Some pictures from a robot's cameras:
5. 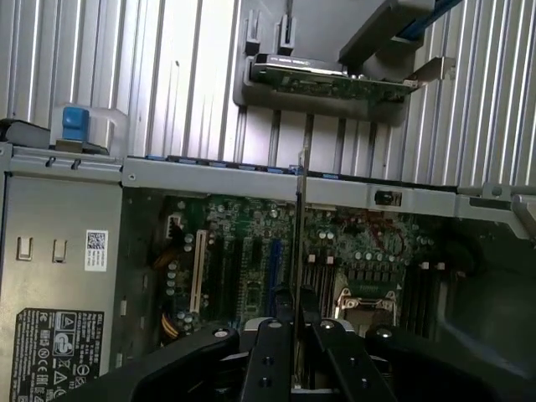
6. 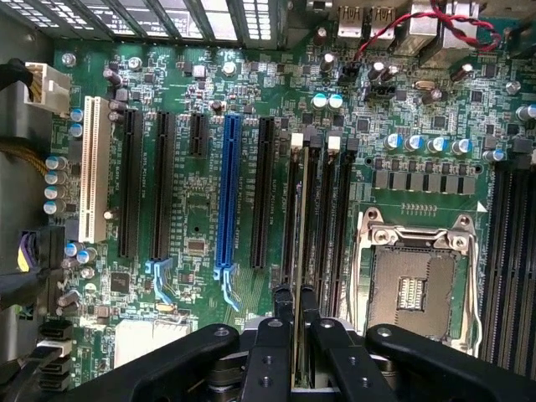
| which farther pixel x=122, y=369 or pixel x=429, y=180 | Pixel x=429, y=180. |
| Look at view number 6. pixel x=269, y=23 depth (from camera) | 17 cm. |
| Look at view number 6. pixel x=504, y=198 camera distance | 19 cm. |
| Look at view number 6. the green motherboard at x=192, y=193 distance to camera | 21 cm. |
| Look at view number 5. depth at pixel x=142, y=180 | 20 cm. |
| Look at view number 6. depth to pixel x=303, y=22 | 19 cm. |
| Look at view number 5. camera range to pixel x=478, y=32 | 41 cm. |
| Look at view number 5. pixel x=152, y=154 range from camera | 36 cm. |
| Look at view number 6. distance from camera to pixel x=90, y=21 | 18 cm. |
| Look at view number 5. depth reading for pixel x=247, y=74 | 33 cm. |
